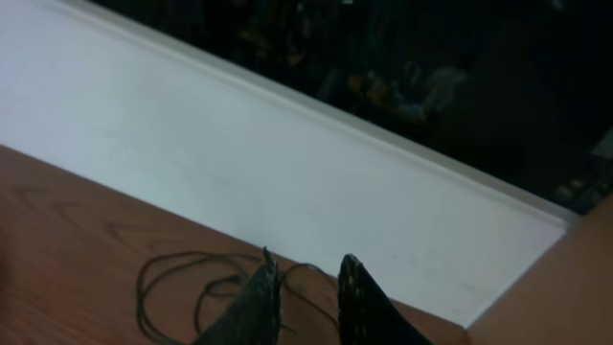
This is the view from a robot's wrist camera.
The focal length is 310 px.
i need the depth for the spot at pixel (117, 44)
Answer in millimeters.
563

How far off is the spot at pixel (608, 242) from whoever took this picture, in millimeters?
536

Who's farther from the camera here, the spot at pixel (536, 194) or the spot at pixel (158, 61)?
spot at pixel (536, 194)

